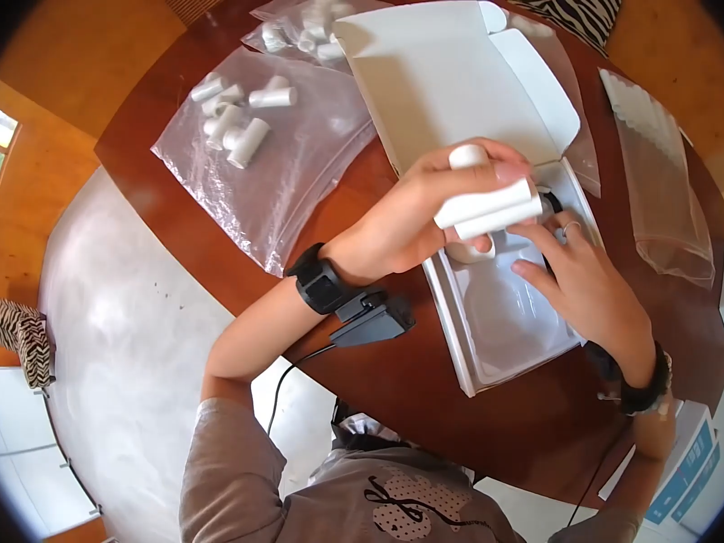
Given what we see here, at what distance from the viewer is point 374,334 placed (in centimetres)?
21.0

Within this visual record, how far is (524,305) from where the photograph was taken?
0.790ft

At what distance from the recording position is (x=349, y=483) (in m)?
0.194

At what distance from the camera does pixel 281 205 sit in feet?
0.916

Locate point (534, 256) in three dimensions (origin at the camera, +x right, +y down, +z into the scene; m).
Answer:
(0.144, -0.013, 0.200)

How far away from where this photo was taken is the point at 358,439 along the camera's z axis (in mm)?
377

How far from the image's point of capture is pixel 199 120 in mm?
311

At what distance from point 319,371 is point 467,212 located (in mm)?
209

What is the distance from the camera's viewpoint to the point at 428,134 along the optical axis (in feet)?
0.721

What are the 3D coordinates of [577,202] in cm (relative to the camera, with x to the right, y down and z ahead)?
(20.9, -6.7, 20.4)

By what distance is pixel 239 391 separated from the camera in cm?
23.5

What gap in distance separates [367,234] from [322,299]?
0.059 meters

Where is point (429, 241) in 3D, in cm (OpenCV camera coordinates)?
(4.8, -2.2, 19.6)

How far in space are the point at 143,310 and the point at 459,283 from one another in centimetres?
163.0

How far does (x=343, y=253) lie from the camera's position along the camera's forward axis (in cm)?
18.3

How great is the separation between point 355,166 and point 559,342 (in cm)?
26.8
